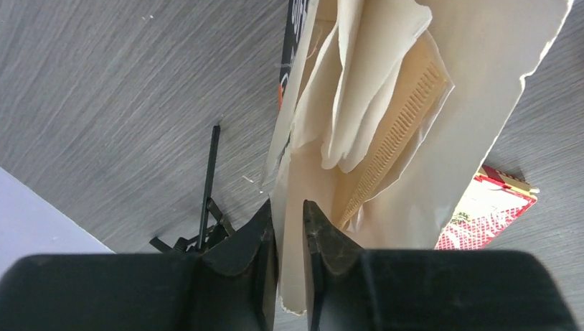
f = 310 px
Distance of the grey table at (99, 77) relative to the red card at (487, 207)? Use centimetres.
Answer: 31.8 cm
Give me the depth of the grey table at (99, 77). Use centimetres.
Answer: 25.3 cm
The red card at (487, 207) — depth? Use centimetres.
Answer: 22.1 cm
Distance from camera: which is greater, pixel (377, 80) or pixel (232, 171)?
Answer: pixel (232, 171)
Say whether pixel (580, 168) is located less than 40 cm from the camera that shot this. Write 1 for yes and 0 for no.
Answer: 1
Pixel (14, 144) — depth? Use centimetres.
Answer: 32.1 cm
